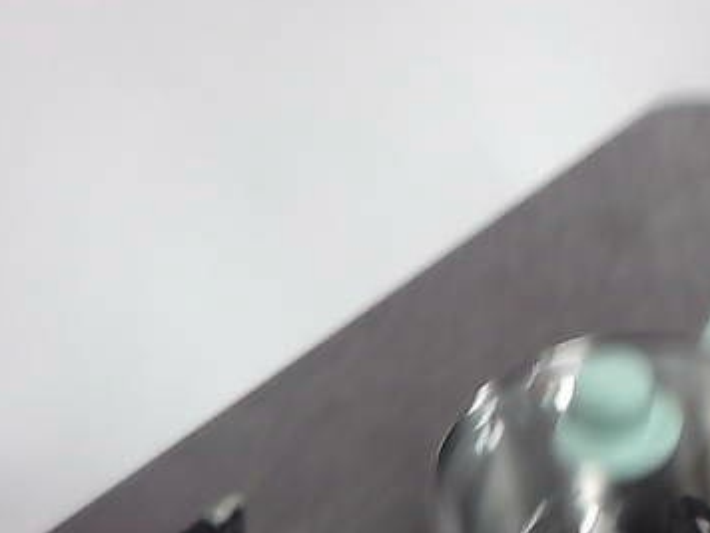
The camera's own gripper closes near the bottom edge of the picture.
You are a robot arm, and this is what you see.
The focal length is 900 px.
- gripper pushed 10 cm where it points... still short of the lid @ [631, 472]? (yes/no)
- Yes.
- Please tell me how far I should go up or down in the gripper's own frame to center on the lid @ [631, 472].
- Move the gripper 11.1 cm down.
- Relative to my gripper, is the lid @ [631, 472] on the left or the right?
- Confirmed: right.
